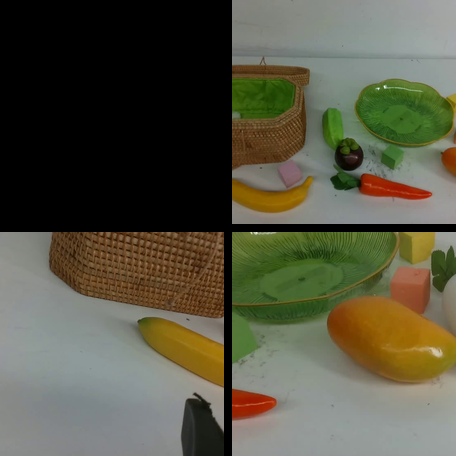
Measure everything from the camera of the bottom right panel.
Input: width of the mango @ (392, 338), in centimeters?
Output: 6.0
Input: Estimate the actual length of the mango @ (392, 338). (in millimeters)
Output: 112
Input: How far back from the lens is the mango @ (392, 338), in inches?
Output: 11.3
